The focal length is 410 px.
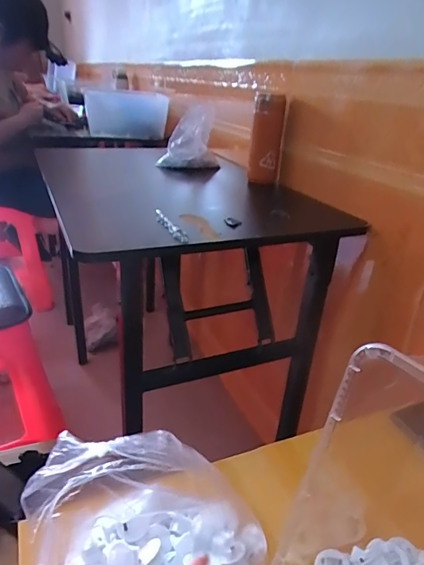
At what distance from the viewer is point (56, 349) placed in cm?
162.4

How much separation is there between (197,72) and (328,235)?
967 mm

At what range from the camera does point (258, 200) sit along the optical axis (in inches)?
40.82

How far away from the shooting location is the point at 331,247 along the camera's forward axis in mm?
715

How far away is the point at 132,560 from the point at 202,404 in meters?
0.39

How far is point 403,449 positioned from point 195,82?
1312mm

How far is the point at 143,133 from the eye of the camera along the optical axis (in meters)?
1.97

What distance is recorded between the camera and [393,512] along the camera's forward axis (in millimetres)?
475

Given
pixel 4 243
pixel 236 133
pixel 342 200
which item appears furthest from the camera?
pixel 4 243

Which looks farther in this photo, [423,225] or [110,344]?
[110,344]

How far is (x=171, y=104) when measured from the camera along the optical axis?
1.58m

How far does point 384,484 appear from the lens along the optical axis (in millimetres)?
503

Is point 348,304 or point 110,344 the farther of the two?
point 110,344

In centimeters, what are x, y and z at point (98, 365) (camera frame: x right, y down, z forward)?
(-43.0, 31.5, 157.4)

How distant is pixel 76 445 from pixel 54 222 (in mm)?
1619

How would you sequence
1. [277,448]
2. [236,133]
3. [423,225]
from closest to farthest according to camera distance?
[277,448], [423,225], [236,133]

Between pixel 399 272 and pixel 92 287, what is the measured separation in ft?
4.00

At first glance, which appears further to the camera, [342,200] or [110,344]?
[110,344]

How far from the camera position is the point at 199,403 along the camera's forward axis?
29.55 inches

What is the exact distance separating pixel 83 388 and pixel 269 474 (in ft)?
3.83

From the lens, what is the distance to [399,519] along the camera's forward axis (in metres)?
0.47

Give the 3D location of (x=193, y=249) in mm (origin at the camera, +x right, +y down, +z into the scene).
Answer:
(-27, -46, 585)

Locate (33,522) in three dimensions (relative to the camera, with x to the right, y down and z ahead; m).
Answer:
(-0.141, 0.189, 0.326)
